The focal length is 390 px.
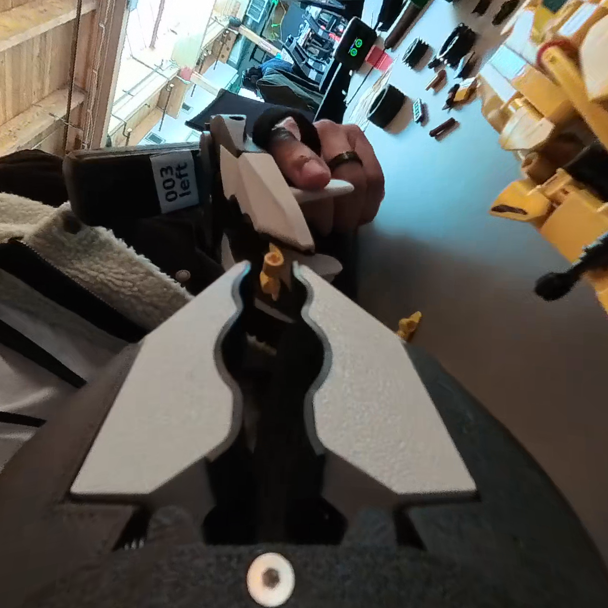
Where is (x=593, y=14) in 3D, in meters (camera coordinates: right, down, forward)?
(0.071, -0.072, 0.104)

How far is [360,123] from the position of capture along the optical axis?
58.7 cm

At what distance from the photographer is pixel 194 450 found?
0.069m

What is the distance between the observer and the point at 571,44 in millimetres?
112

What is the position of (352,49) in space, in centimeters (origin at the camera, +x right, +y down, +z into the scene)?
(9.4, -51.7, 81.2)

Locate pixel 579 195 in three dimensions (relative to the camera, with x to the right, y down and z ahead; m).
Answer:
(0.077, -0.031, 0.117)

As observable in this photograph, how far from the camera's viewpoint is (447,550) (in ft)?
0.188

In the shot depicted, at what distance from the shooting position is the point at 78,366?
0.316 m

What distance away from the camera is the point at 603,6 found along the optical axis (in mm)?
102

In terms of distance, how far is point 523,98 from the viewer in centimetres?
15.4

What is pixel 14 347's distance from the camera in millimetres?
284

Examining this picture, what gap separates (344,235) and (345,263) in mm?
37

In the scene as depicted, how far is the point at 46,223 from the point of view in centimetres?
30.1
